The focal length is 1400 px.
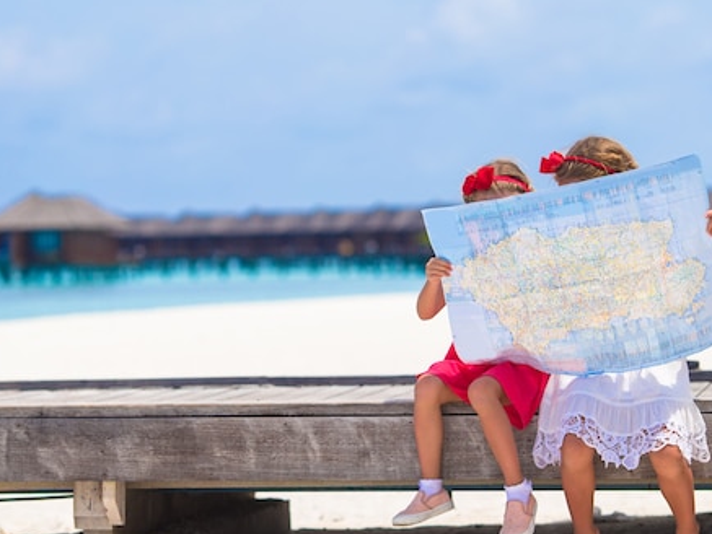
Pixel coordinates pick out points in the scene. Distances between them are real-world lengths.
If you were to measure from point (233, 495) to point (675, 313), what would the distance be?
213 centimetres

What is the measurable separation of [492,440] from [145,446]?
101cm

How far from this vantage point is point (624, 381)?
3584 mm

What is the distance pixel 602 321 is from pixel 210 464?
1181 millimetres

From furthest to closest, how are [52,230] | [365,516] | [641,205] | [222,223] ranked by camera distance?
[222,223] → [52,230] → [365,516] → [641,205]

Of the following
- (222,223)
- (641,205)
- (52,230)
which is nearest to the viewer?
(641,205)

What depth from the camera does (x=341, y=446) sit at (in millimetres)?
3893

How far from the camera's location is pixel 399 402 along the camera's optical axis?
3.88m

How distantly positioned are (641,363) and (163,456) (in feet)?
4.51

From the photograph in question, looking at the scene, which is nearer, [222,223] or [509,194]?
[509,194]

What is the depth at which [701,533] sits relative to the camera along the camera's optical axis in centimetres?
507

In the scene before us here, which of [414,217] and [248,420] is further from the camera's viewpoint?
[414,217]

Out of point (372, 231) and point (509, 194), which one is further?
point (372, 231)

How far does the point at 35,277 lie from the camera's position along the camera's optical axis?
51.3 m

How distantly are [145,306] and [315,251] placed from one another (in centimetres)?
3409

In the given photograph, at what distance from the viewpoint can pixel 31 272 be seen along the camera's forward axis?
51105mm

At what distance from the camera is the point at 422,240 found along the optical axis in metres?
59.9

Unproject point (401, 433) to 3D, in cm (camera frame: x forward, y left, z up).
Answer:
(386, -13, -46)

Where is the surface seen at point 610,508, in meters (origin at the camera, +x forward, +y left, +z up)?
(5.71, -1.04, -0.99)

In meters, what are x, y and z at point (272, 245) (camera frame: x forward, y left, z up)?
(63.35, 3.75, 0.99)

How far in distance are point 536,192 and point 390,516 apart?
252 centimetres

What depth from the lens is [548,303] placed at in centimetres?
366

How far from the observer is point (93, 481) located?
159 inches
